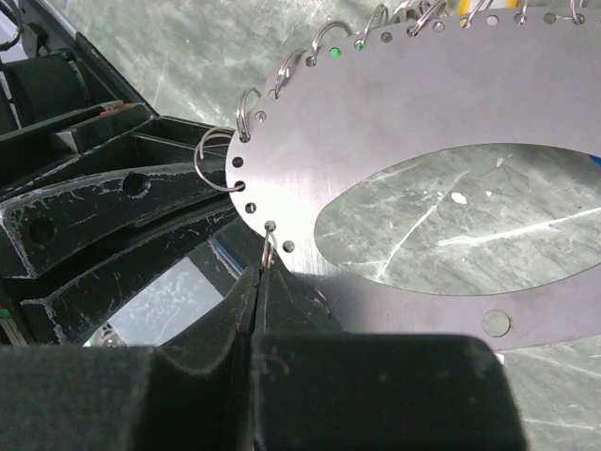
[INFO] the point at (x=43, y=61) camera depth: 35 cm
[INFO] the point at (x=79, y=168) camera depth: 14 cm
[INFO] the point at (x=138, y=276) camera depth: 14 cm
